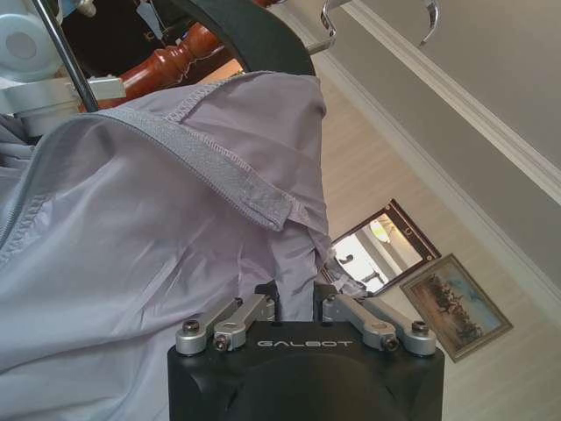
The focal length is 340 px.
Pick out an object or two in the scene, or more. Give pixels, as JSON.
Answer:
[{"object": "grey cloth", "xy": [298, 294]}, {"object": "thin bar", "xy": [61, 53]}, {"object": "hanger", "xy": [254, 35]}]

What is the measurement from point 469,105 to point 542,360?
2.294 m

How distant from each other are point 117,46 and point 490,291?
4110 mm

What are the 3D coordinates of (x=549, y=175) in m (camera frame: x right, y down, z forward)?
(1.982, -0.269, 2.464)

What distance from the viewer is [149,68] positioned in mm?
851

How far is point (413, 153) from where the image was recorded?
12.696 feet

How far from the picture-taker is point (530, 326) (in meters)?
3.058

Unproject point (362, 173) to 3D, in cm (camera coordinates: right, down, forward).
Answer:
(98.7, -45.6, 394.2)

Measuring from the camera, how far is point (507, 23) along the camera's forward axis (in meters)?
2.083

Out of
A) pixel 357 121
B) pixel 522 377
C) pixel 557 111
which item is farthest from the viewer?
pixel 357 121

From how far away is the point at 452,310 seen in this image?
3.240 m

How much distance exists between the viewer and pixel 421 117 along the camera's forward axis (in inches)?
135.32

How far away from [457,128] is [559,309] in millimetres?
1872

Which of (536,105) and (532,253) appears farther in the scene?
(532,253)

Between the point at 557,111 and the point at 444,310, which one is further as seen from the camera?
the point at 444,310

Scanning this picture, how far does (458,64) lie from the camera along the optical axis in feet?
8.792

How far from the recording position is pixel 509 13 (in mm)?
2032

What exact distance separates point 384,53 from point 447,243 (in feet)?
6.571
